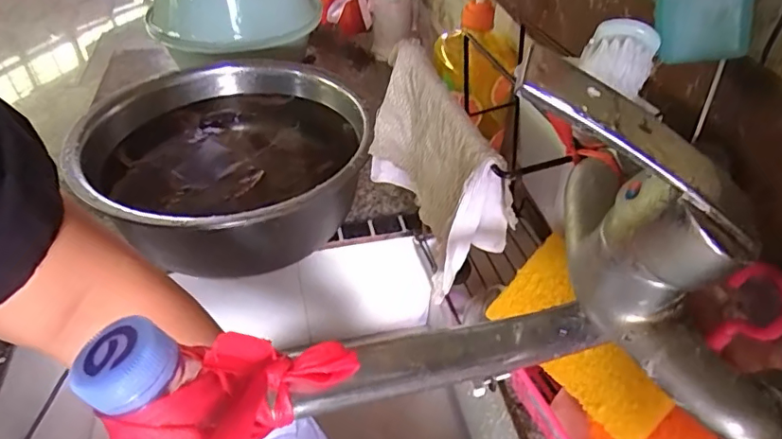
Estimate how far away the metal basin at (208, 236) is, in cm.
64.8
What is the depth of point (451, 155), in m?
0.393
